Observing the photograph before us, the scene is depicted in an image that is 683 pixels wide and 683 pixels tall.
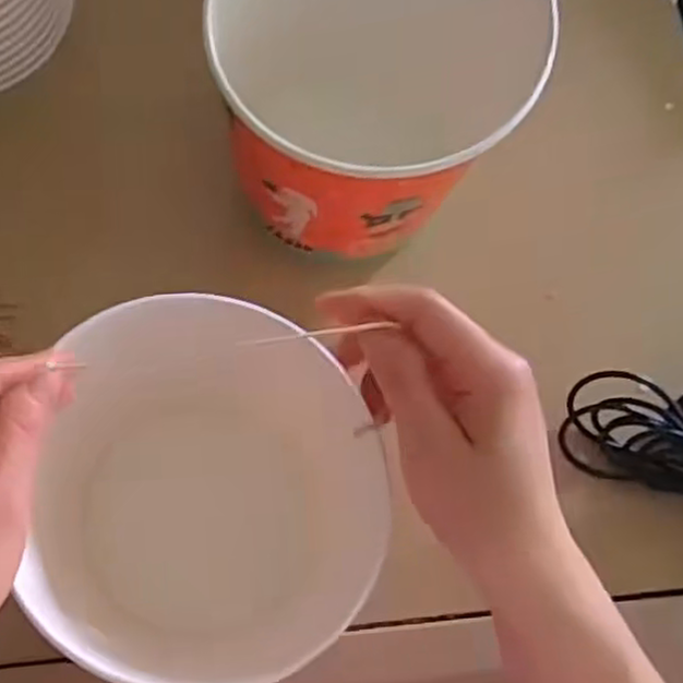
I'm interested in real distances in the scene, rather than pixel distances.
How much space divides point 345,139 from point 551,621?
28.8 centimetres

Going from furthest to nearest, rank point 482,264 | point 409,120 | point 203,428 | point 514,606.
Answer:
point 482,264 → point 409,120 → point 203,428 → point 514,606

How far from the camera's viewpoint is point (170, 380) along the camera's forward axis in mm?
411

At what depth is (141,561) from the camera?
41.5 centimetres

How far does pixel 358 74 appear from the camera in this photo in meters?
0.453

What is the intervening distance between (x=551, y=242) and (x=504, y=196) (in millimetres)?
48

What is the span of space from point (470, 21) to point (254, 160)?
13.2 cm

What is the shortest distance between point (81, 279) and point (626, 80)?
16.09 inches

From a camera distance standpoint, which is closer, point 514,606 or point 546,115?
point 514,606

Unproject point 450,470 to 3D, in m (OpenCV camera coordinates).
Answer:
(0.039, 0.050, 0.302)

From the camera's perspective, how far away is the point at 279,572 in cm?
40.6

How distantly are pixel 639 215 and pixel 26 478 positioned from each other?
45.1 centimetres

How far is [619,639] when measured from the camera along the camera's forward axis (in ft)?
1.041

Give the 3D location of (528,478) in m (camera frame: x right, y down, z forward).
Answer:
(0.067, 0.053, 0.303)

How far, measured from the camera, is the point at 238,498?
1.355 feet

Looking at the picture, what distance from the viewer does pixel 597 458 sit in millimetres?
478

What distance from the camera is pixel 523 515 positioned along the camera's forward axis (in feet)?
0.990

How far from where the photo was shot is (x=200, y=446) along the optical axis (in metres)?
0.413

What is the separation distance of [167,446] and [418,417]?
167mm

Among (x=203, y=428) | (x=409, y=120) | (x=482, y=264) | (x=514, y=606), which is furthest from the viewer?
(x=482, y=264)

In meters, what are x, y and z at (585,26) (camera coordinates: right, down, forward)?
(0.154, -0.205, 0.588)

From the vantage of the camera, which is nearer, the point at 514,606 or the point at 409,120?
the point at 514,606
